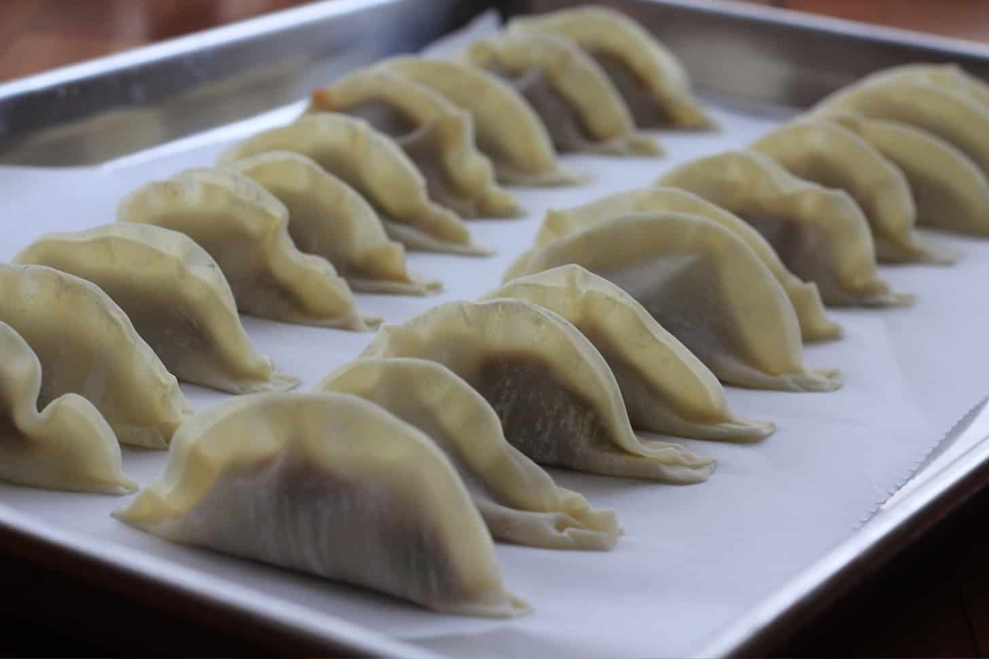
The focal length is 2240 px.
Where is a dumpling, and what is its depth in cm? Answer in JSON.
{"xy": [327, 500], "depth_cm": 44.0}
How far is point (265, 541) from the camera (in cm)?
44.3
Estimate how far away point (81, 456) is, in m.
0.475
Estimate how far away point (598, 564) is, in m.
0.456
